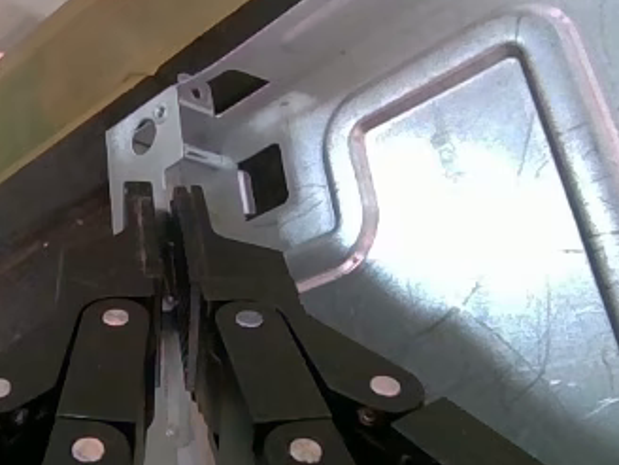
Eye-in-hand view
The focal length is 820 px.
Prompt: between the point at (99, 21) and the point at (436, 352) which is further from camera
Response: the point at (99, 21)

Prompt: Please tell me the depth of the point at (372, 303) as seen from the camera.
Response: roughly 197 millimeters

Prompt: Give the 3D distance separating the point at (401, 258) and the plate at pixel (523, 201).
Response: roughly 28 millimeters

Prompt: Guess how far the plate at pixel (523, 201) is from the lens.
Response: roughly 188 millimeters

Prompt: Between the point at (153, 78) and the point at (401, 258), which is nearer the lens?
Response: the point at (401, 258)

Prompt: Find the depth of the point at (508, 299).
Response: roughly 185 millimeters

